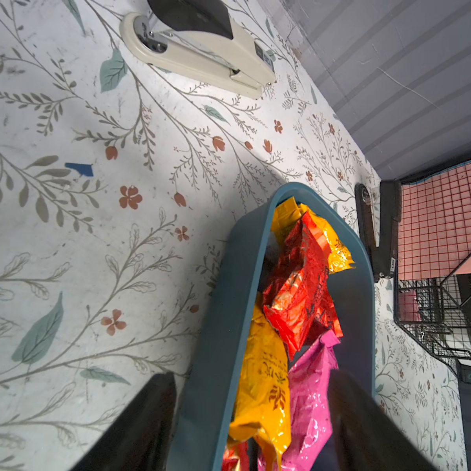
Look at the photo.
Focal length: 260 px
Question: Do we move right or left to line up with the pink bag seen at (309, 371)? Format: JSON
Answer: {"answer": "right"}

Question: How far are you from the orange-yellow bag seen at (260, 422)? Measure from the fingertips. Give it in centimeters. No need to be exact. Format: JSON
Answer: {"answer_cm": 7}

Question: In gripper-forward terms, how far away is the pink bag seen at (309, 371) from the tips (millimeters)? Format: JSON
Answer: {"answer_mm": 74}

